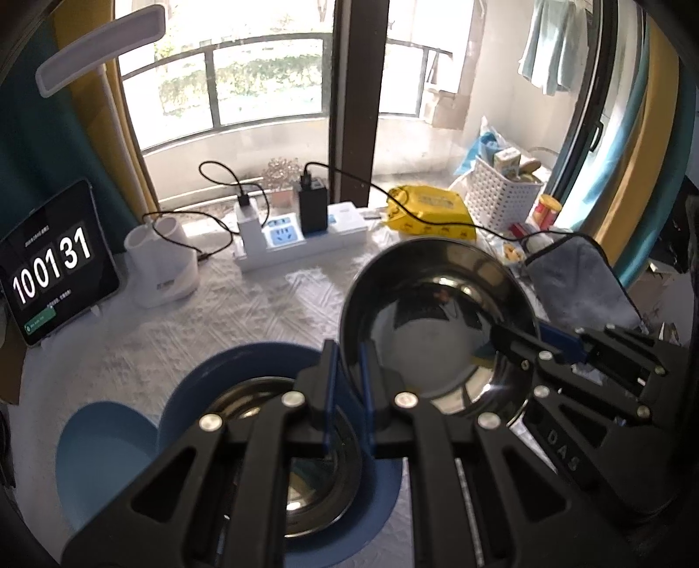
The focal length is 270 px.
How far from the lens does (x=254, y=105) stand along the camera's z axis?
116.6cm

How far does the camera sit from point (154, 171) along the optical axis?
121.0 centimetres

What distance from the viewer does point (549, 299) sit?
0.992ft

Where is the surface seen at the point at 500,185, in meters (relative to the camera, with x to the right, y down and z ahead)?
(0.234, -0.147, 0.342)

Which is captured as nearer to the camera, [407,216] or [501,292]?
[501,292]

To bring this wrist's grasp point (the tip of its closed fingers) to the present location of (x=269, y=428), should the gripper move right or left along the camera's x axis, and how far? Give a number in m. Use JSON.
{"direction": "left", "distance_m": 0.021}

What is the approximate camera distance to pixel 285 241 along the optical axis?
0.34 meters

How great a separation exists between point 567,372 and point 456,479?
0.08 metres

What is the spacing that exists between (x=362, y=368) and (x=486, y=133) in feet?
1.41

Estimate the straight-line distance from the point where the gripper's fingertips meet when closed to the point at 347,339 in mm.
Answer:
6

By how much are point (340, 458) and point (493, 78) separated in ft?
6.93

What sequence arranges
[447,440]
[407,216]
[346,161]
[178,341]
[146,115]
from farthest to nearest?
[146,115] > [346,161] > [407,216] > [178,341] > [447,440]

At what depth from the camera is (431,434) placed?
62mm

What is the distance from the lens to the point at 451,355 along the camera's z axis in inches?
6.08

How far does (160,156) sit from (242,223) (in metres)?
1.46

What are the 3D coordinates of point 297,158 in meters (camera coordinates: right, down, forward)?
(-0.291, -0.724, 1.451)

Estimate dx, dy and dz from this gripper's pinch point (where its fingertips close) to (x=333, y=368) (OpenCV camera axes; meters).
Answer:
(-0.005, -0.002, -0.032)

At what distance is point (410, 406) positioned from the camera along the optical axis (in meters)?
0.07

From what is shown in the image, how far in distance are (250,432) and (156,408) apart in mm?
240

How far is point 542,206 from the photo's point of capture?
41.2 cm

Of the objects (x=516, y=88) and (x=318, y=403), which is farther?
(x=516, y=88)

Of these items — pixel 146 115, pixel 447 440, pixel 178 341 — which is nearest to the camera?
pixel 447 440

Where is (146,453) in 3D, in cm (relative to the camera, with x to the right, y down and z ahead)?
(-19.2, 16.4, 16.2)

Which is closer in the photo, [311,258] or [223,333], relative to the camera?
[223,333]

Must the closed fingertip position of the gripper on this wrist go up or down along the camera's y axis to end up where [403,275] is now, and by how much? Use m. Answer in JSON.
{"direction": "up", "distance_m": 0.039}

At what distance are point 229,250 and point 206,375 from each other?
0.23m

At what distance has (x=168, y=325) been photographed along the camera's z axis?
27.5cm
